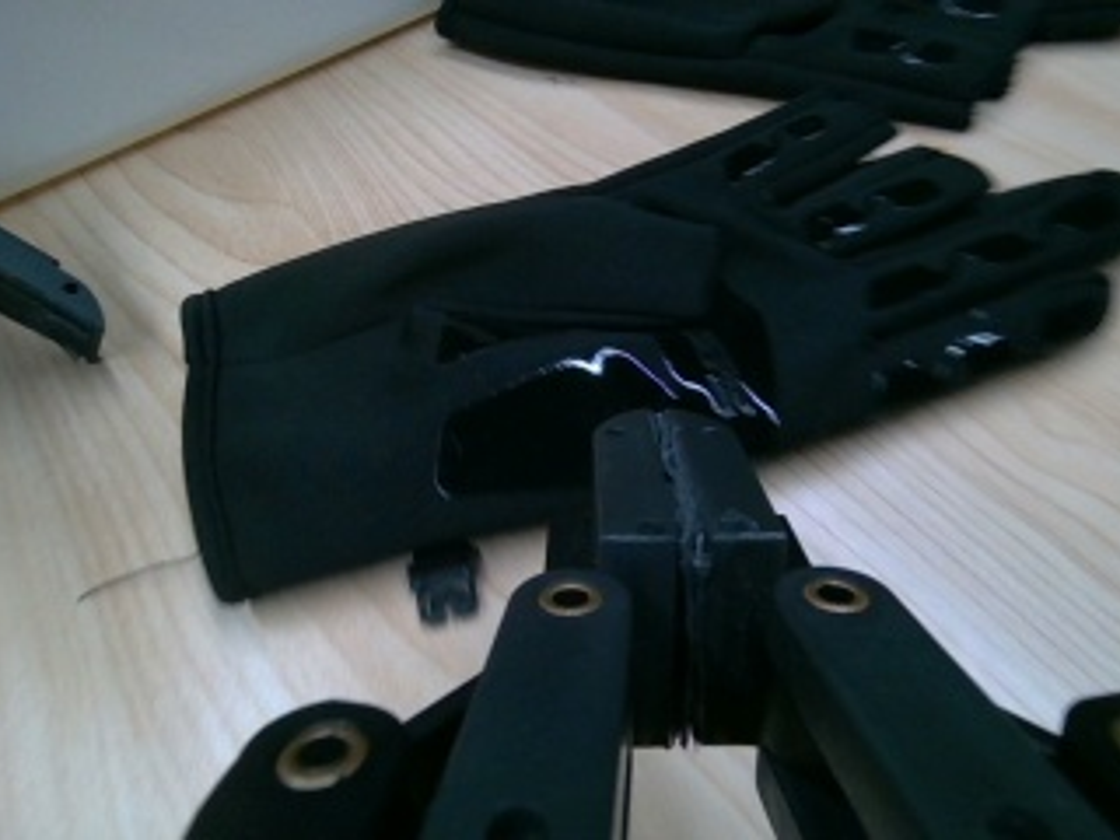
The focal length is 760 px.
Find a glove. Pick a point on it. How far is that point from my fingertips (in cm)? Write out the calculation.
Where the fingertips would meet: at (654, 463), depth ≈ 11.2 cm
Glove: at (768, 285), depth ≈ 16.9 cm
Forward = object depth - fingertip depth = 16.9 - 11.2 = 5.7 cm
Right of the fingertips ≈ 3.0 cm
Down from the fingertips ≈ -3.6 cm
Straight-line distance = √(forward² + right² + down²) = √(5.7² + 3.0² + (-3.6)²) = 7.4 cm
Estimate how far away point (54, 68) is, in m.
0.233
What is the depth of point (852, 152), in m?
0.194
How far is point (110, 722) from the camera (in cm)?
14.0
